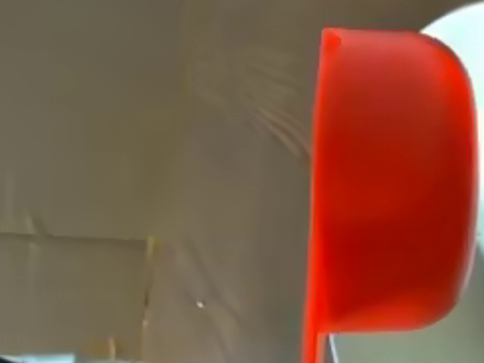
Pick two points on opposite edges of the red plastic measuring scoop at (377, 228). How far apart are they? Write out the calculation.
Real size: about 2.5 cm
Edge pixels: (313, 225), (473, 234)
Size in the image = sqrt((473 - 313)^2 + (234 - 225)^2) = 160 px
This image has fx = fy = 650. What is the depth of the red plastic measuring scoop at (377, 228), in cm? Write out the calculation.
Distance = focal length * real size / size in the image = 650 * 2.5 / 160 = 10.2 cm
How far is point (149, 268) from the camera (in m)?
1.02
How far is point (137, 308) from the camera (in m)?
1.04
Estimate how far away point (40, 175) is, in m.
0.92
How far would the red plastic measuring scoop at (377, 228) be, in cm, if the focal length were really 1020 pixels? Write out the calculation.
Distance = focal length * real size / size in the image = 1020 * 2.5 / 160 = 15.9 cm
